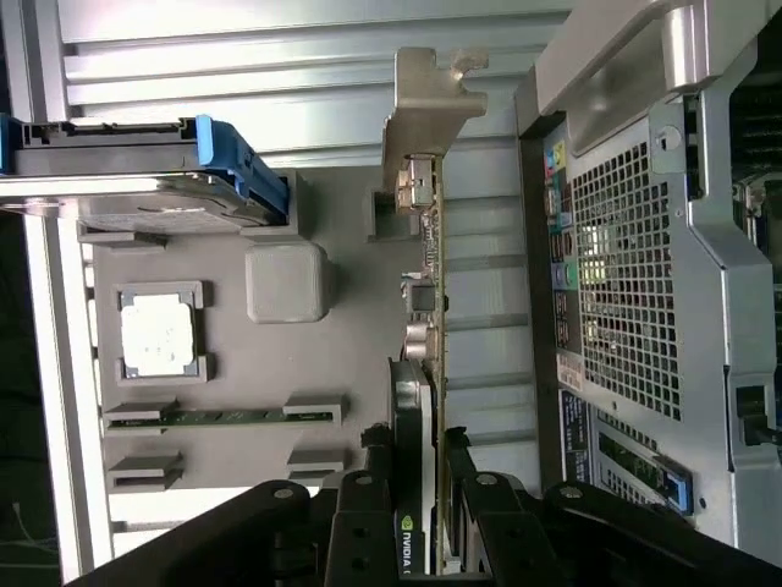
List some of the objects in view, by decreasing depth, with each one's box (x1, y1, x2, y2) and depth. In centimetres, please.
gray plastic tray: [94, 168, 420, 488], 31.6 cm
green RAM module: [108, 410, 332, 432], 29.9 cm
silver metal computer case: [516, 0, 782, 565], 16.9 cm
hard drive: [0, 116, 288, 235], 16.6 cm

